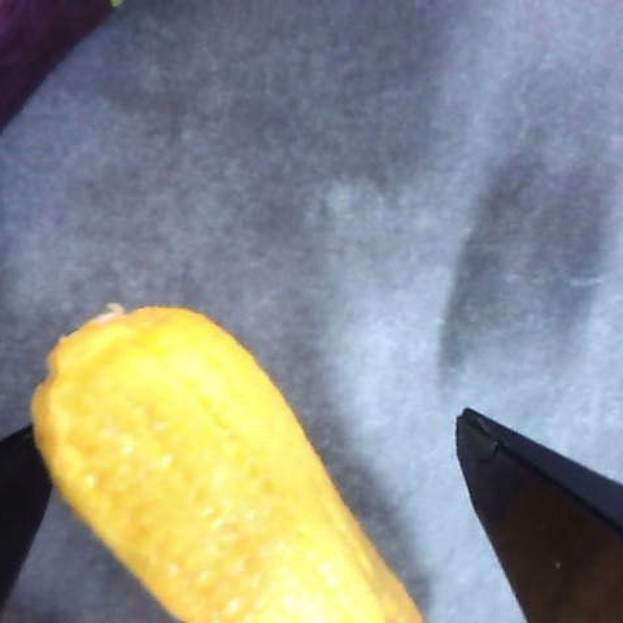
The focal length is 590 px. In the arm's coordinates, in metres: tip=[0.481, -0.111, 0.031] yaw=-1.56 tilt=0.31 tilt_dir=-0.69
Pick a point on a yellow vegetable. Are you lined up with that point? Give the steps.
Yellow vegetable: at (213, 493)
Spot straight below the gripper: (260, 431)
Error right in the image ≈ -0.014 m
Error up in the image ≈ -0.003 m
Image right, in the arm's axes = (cos(yaw), sin(yaw)) = (cos(-1.56), sin(-1.56)) = (0.011, -1.000)
Image up, in the arm's axes = (-sin(yaw), cos(yaw)) = (1.000, 0.011)
Move = error right * image right + error up * image up = -0.014 * (0.011, -1.000) + (-0.003) * (1.000, 0.011) = (-0.003, 0.014) m
Goal = tip + move = (0.481, -0.111) + (-0.003, 0.014) = (0.478, -0.097) m
Distance to move = sqrt((-0.003)^2 + 0.014^2) = 0.014 m
Lined up (within 0.02 m)? 0.014 < 0.02, so yes
